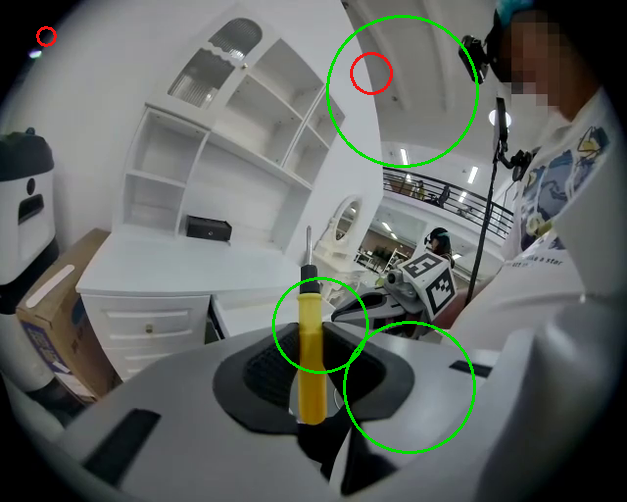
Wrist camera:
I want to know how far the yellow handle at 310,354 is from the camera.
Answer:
3.9 in
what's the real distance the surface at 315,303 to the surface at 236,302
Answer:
19.0 in
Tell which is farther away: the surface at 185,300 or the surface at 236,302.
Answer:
The surface at 236,302
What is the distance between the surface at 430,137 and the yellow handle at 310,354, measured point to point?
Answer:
190.3 in
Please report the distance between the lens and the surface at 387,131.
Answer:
125.8 in
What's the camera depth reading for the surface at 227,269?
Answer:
20.5 in
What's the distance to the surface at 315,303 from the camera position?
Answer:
4.5 in
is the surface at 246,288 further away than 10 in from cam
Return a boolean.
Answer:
True
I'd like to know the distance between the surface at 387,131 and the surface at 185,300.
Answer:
201.8 in
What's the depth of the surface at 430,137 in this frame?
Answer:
100.2 in
